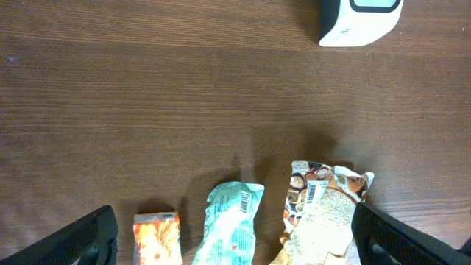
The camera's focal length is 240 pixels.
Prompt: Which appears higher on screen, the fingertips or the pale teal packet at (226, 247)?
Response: The fingertips are higher in the frame.

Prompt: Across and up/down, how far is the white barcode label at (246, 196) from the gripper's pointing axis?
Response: The gripper should go 1.2 cm right and 12.4 cm down.

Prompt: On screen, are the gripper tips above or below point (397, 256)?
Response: The gripper tips appear above point (397, 256) in the photo.

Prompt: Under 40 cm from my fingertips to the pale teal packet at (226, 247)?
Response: yep

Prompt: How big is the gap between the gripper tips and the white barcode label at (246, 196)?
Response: That's about 20.0 cm.

